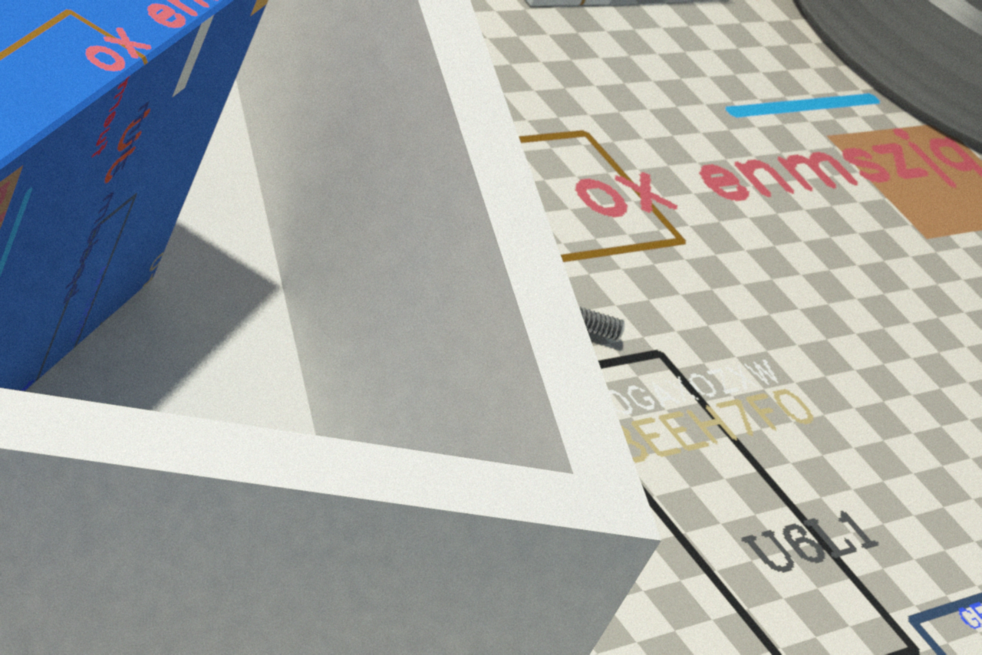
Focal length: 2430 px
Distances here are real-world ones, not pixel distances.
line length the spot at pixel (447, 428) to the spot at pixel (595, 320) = 120mm.
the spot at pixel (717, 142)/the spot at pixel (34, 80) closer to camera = The spot at pixel (34, 80).
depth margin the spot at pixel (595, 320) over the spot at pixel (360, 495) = 181mm.
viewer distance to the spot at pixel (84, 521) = 321mm.
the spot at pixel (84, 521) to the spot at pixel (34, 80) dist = 79mm.
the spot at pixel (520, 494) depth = 344mm.
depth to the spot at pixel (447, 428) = 396mm.
